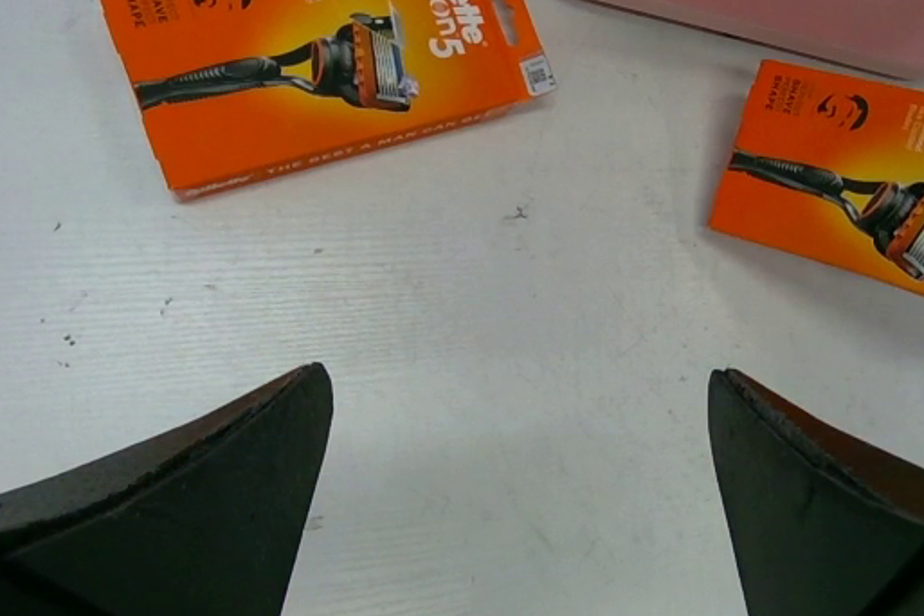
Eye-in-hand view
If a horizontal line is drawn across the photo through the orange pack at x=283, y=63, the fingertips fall below it.
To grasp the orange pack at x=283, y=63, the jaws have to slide left.
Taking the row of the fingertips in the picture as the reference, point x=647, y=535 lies below it.
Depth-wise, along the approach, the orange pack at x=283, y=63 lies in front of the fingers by 21.4 cm.
